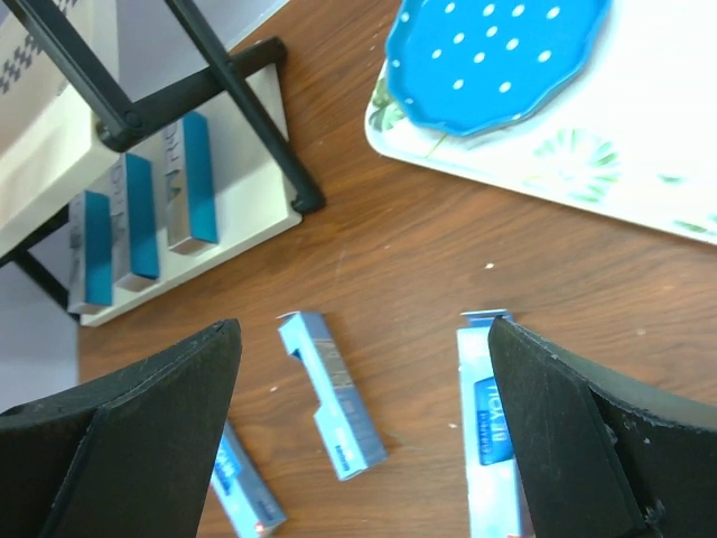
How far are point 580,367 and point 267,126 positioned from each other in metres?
0.407

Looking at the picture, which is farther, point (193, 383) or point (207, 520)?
point (207, 520)

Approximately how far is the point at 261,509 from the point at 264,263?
0.266 m

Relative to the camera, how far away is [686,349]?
0.962ft

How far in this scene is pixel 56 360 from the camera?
0.757 metres

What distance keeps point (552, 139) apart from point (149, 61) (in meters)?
0.558

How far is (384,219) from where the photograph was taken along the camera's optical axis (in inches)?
17.27

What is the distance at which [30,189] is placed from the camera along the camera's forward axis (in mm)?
354

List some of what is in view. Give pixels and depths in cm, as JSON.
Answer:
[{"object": "floral tray", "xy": [672, 168], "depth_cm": 30.5}, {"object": "blue dotted plate", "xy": [493, 52], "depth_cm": 37.8}]

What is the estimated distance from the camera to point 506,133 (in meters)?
0.373

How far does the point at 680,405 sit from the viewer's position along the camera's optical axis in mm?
76

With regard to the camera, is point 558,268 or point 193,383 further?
point 558,268

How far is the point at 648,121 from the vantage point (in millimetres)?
315

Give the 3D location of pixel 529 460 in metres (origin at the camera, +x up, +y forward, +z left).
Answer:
(-0.048, 0.114, -0.042)

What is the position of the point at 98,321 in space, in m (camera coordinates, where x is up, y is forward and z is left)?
(-0.071, 0.686, 0.423)

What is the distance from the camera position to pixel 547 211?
0.354 m

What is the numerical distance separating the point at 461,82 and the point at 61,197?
13.80 inches

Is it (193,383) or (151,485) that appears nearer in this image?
(151,485)
